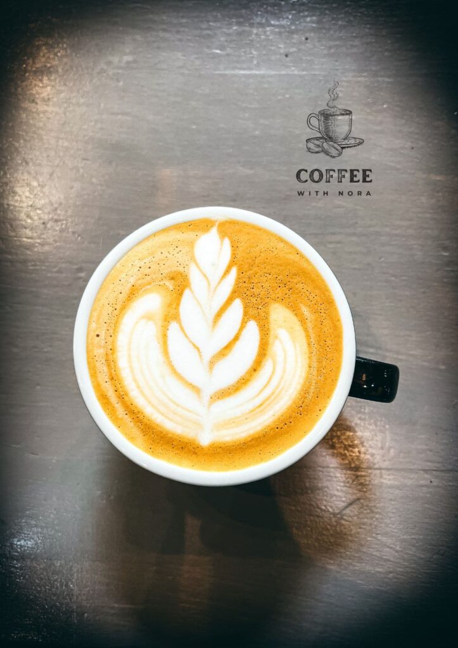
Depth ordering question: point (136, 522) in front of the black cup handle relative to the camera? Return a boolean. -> false
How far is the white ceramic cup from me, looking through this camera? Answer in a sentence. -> Looking through the camera, the white ceramic cup is about 262 millimetres away.
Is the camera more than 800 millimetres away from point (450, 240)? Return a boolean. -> false
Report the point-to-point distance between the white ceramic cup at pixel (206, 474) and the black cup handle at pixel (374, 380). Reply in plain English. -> Straight-line distance, the white ceramic cup at pixel (206, 474) to the black cup handle at pixel (374, 380): 72 millimetres.
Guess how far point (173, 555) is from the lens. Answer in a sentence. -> Point (173, 555) has a depth from the camera of 323 millimetres.
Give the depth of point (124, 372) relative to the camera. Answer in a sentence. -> Point (124, 372) is at a depth of 268 millimetres.
